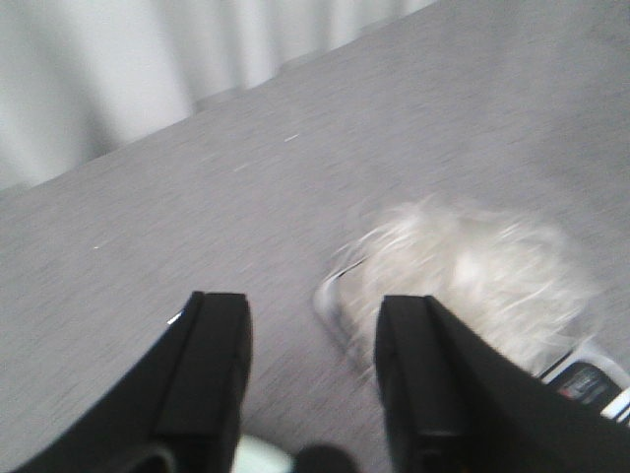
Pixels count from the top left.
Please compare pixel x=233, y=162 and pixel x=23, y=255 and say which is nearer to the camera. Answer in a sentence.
Comparing pixel x=233, y=162 with pixel x=23, y=255, the nearer to the camera is pixel x=23, y=255.
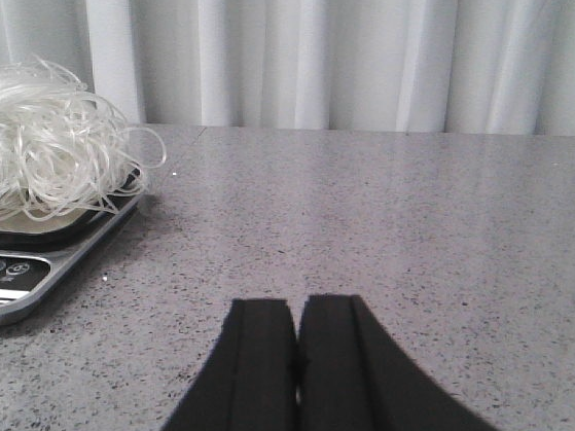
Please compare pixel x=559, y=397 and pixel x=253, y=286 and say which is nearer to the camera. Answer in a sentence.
Comparing pixel x=559, y=397 with pixel x=253, y=286, the nearer to the camera is pixel x=559, y=397.
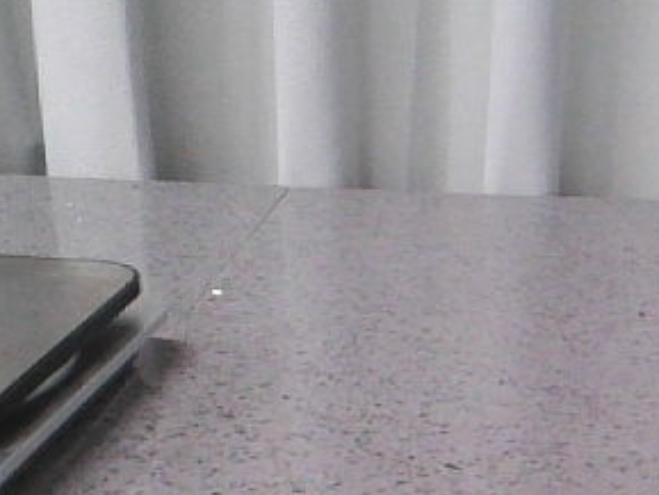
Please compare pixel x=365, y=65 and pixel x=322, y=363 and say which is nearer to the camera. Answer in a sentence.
Comparing pixel x=365, y=65 with pixel x=322, y=363, the nearer to the camera is pixel x=322, y=363.
